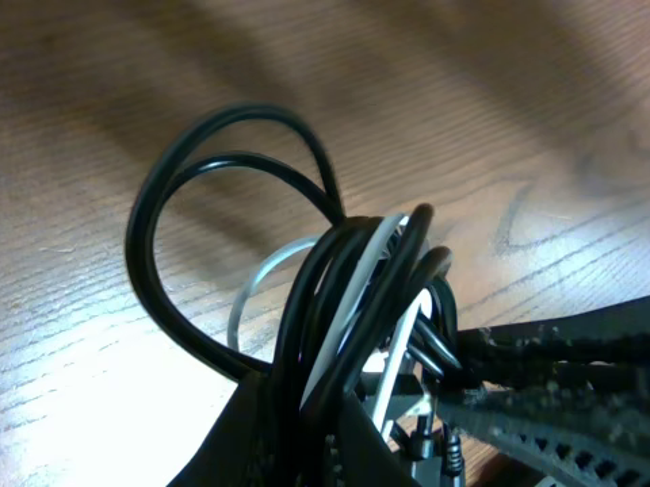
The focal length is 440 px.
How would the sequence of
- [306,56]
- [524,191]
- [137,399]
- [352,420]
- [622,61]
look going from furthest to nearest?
[622,61]
[524,191]
[306,56]
[137,399]
[352,420]

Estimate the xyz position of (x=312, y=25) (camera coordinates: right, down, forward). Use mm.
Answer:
(-7, -120, 241)

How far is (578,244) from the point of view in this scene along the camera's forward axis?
1.236 feet

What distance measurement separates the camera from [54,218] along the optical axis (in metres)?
0.189

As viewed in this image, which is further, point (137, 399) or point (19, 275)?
point (137, 399)

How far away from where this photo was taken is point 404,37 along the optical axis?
0.893 feet

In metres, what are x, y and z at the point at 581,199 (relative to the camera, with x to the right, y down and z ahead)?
(0.209, -0.036, 0.373)

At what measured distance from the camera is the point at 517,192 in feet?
1.101

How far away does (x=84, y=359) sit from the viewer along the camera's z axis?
200 mm

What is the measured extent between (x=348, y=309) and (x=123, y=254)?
0.148 meters

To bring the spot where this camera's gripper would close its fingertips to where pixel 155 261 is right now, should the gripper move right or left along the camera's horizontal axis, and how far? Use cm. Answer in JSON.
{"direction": "left", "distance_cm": 7.2}

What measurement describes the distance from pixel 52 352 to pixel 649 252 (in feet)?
1.616

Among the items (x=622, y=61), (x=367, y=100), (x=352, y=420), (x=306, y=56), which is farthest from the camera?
(x=622, y=61)

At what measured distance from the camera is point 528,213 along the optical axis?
0.344 metres

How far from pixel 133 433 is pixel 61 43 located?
0.615ft

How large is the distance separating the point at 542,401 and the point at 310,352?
0.057m

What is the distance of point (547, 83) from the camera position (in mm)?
340

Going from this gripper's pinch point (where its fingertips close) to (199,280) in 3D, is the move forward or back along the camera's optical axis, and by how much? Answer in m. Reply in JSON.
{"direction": "forward", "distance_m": 0.130}

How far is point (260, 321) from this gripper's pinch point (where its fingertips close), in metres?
0.152

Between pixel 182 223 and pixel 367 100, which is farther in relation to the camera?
pixel 367 100

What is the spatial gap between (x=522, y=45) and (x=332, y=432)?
0.335m

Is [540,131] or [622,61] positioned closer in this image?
[540,131]

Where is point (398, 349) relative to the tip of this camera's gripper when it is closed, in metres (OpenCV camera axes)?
(0.026, -0.007, 0.019)

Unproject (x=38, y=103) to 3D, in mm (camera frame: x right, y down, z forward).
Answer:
(-124, -61, 181)

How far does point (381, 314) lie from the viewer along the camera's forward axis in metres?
0.093

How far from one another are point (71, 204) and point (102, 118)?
0.138 ft

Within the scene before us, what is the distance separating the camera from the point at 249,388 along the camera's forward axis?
0.083 m
